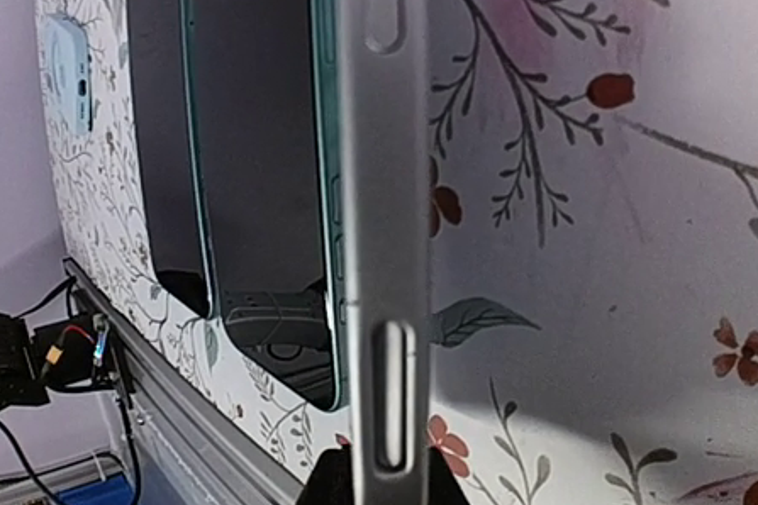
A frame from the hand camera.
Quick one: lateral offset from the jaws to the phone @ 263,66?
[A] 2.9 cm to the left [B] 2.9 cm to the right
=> A
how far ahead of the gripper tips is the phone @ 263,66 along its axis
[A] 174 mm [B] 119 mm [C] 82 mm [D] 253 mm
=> C
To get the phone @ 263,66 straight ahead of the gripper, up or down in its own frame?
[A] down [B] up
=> B
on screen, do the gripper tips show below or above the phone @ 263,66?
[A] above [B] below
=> B
